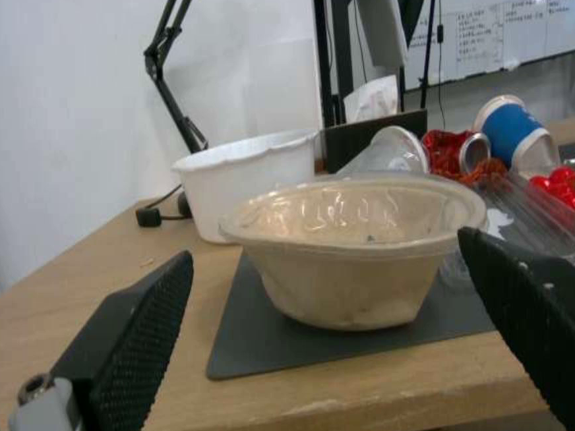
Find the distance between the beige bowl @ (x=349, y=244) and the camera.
The beige bowl @ (x=349, y=244) sits about 18.3 cm away.
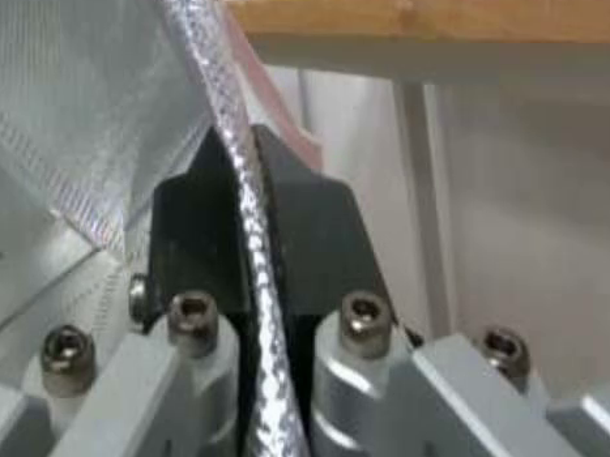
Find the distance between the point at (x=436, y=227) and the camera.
The point at (x=436, y=227) sits about 129.1 cm away.
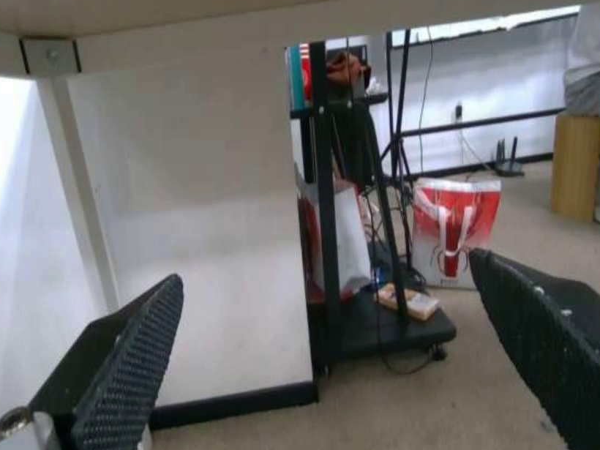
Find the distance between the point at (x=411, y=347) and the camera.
The point at (x=411, y=347) sits about 97.5 cm away.
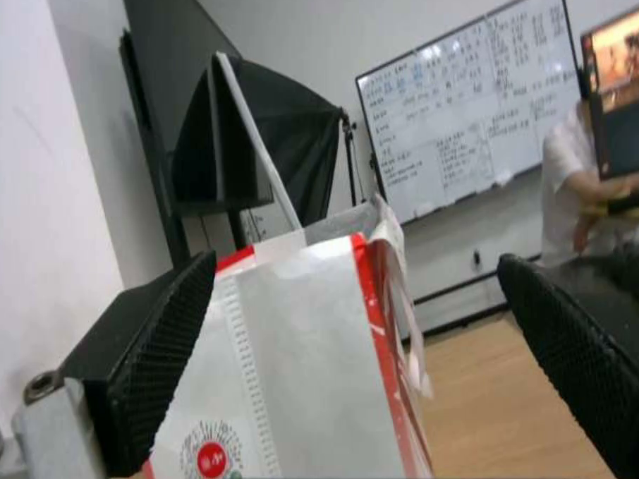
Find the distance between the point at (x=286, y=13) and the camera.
The point at (x=286, y=13) sits about 264.8 cm away.
